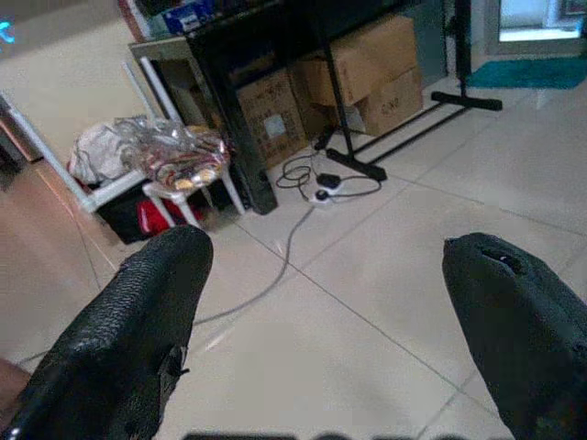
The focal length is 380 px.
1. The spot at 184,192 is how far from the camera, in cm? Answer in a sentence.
The range from the camera to the spot at 184,192 is 127.6 cm.
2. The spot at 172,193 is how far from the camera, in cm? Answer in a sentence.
The range from the camera to the spot at 172,193 is 127.7 cm.
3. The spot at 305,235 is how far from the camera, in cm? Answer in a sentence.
The range from the camera to the spot at 305,235 is 128.8 cm.
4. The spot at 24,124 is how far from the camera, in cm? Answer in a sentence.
The range from the camera to the spot at 24,124 is 133.1 cm.
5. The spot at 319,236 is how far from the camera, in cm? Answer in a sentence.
The range from the camera to the spot at 319,236 is 125.9 cm.
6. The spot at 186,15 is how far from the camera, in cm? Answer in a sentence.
The range from the camera to the spot at 186,15 is 140.0 cm.
